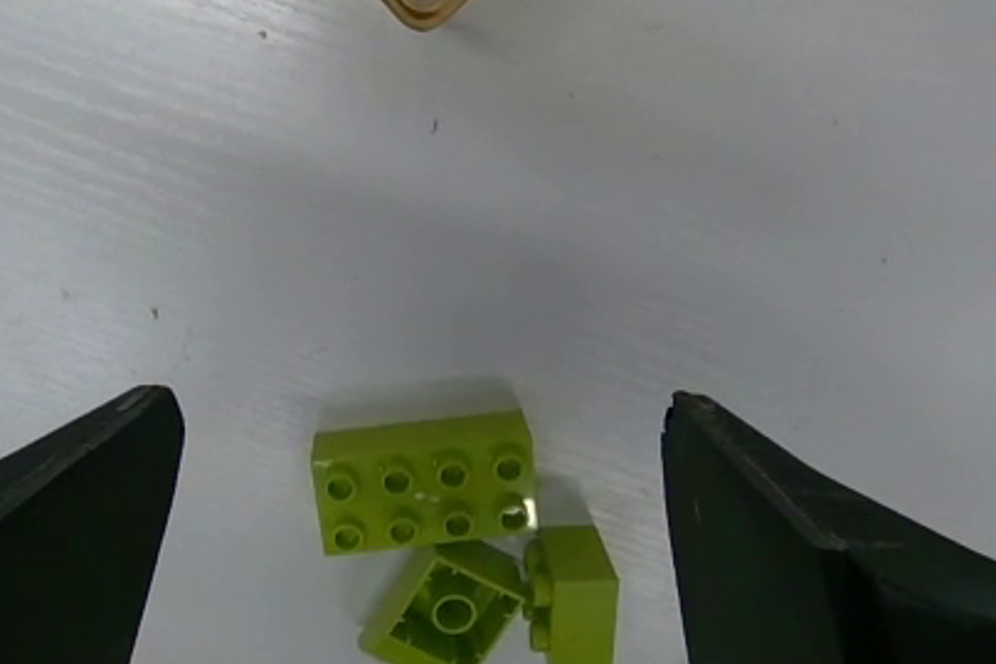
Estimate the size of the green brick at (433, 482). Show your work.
True size: about 6.1 cm
Endpoints: (317, 495), (533, 471)
Size in pixels = sqrt((533 - 317)^2 + (495 - 471)^2) = 217 px
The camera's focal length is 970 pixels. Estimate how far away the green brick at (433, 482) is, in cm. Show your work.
Depth = focal length * true size / size in pixels = 970 * 6.1 / 217 = 27.3 cm
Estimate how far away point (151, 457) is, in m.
0.14
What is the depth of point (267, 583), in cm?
30.3
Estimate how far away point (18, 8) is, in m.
0.25
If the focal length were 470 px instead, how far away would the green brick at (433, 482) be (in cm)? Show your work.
Depth = focal length * true size / size in pixels = 470 * 6.1 / 217 = 13.2 cm
